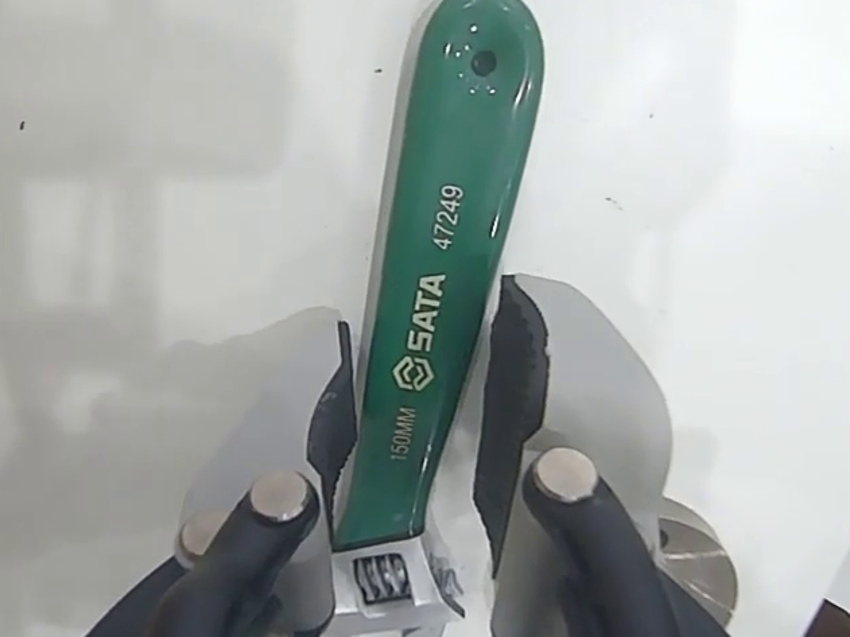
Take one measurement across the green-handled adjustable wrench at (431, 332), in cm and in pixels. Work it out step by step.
Physical size ≈ 2.1 cm
Endpoints: (368, 323), (478, 340)
Size in pixels = √((478 − 368)² + (340 − 323)²) = 111 px
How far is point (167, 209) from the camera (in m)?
0.122
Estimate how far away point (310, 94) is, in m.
0.113
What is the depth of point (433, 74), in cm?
10.4
